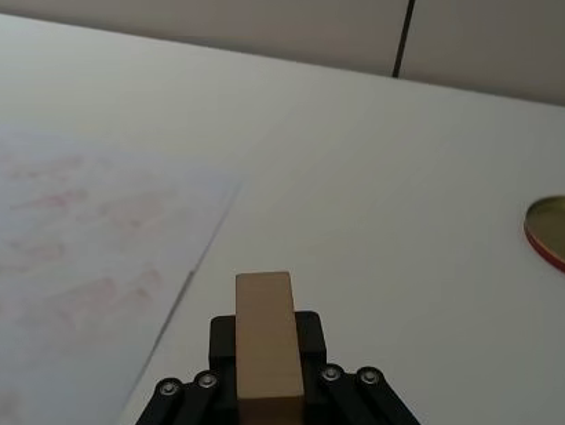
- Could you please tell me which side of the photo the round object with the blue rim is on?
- The round object is on the right side, but its rim is red, not blue.
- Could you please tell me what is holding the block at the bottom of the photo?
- The black gripper
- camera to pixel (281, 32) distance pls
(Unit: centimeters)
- 40.6 cm
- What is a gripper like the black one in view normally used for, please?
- Grasping and moving objects
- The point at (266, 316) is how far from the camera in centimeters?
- 16.2 cm
